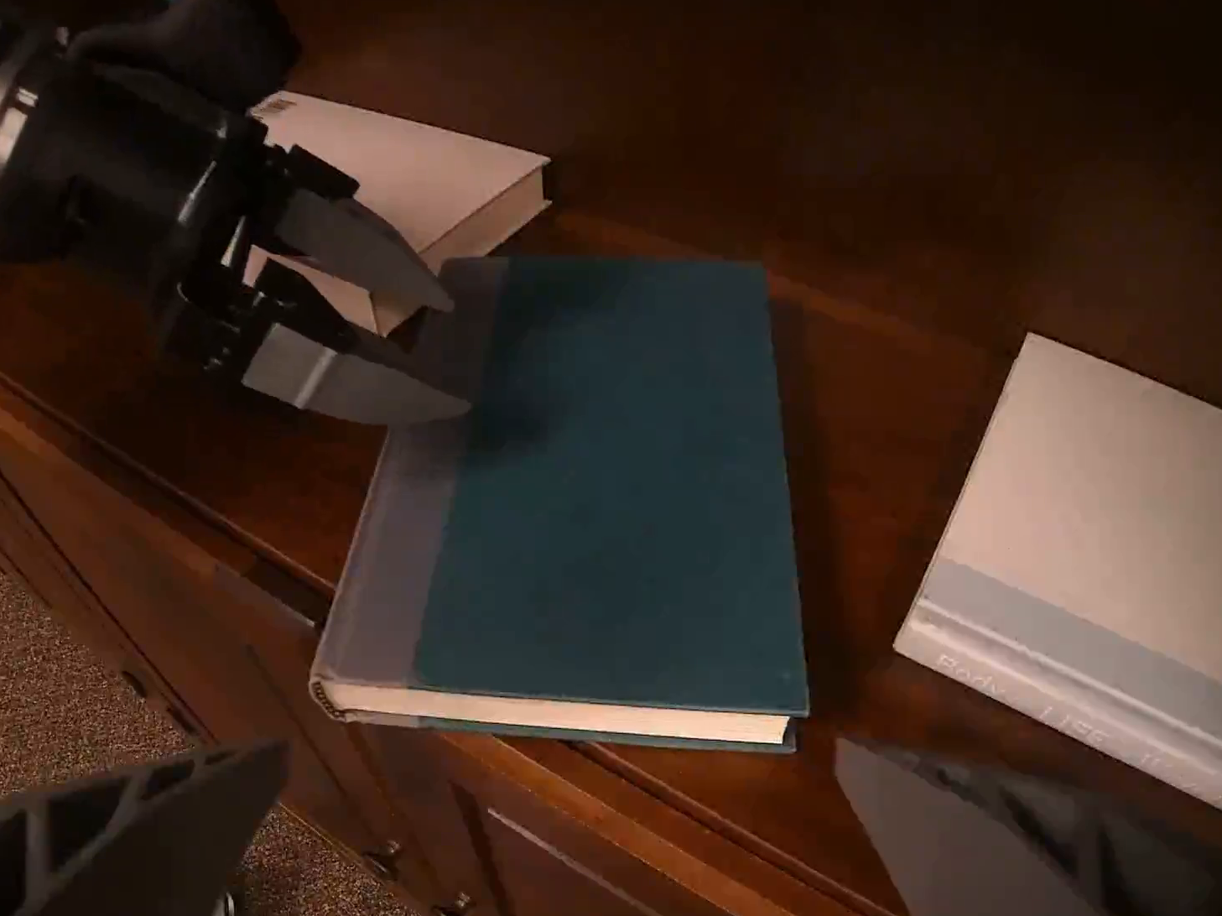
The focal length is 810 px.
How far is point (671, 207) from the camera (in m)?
0.450
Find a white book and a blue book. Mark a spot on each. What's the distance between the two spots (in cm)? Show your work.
White book: pixel (1175, 585), depth ≈ 28.3 cm
Blue book: pixel (571, 563), depth ≈ 28.6 cm
Difference across the image ≈ 22.8 cm
Depth difference = 28.6 - 28.3 = 0.3 cm
Distance = sqrt(difference across the image^2 + depth difference^2) = sqrt(22.8^2 + 0.3^2) = 22.8 cm
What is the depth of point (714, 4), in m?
0.358
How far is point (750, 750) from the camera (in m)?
0.267
